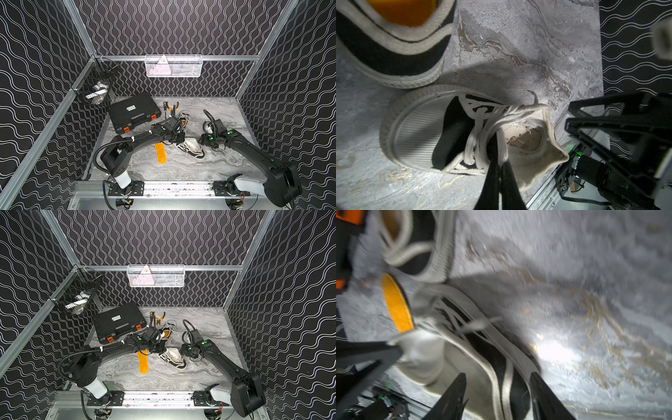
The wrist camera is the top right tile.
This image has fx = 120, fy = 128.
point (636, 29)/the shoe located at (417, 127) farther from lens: point (636, 29)
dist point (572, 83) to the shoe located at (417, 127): 0.35 metres
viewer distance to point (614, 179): 0.27 metres
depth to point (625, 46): 0.39 metres
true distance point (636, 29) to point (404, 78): 0.59 metres
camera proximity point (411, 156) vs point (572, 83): point (411, 156)
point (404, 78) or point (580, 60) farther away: point (580, 60)
